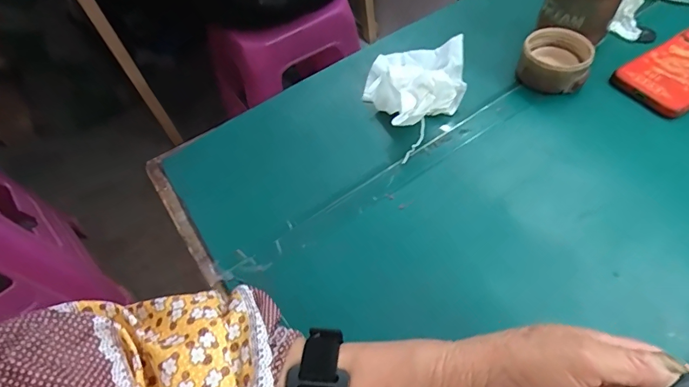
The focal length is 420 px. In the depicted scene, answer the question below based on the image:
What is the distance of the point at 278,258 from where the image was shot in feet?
1.16

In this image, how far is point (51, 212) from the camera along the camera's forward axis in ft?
3.19

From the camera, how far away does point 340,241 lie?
35.7 centimetres

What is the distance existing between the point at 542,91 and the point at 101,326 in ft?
1.44

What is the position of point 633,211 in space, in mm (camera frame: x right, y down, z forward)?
(247, 16, 356)

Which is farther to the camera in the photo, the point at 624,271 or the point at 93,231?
the point at 93,231

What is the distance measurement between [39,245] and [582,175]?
0.95m

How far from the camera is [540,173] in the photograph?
0.39m

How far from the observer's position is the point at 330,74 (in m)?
0.48

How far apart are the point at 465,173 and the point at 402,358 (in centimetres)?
20.8

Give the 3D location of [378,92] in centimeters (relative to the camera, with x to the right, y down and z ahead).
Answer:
(3.6, -10.7, 44.0)

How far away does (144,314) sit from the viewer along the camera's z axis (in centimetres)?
25.7

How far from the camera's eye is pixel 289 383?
0.760 ft

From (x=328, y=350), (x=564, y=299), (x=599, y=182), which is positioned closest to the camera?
(x=328, y=350)

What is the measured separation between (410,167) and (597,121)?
19.4 centimetres

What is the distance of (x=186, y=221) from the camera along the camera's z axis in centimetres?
37.8

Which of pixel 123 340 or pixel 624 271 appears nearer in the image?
pixel 123 340

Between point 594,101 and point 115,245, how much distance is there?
47.49 inches

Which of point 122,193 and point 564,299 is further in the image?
point 122,193

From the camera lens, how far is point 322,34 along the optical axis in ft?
3.11

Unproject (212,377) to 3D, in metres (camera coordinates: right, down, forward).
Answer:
(-0.070, 0.098, 0.219)

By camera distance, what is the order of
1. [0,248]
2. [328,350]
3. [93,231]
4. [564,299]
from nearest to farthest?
[328,350], [564,299], [0,248], [93,231]

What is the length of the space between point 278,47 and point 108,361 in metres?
0.80
